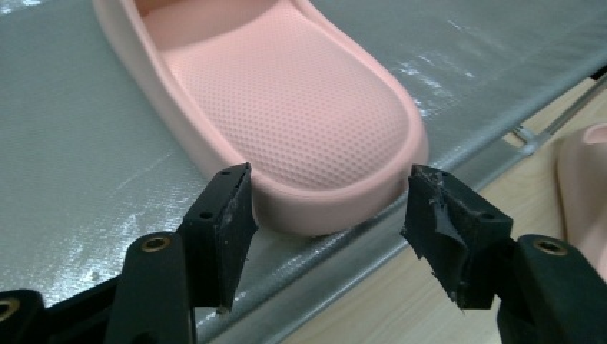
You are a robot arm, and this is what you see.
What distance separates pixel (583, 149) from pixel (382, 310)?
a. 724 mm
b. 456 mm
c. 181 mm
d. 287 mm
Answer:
d. 287 mm
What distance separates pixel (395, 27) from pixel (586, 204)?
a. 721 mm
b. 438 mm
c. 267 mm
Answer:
c. 267 mm
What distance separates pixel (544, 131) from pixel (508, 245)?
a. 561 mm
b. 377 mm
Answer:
b. 377 mm
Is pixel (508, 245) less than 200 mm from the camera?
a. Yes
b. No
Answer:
a. Yes
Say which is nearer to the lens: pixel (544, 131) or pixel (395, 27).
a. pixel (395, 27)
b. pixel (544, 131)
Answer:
a. pixel (395, 27)
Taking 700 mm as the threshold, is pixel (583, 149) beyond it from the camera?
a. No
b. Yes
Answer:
a. No
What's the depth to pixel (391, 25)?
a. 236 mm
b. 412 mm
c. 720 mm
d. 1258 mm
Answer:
a. 236 mm
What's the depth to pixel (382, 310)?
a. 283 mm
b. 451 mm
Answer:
a. 283 mm
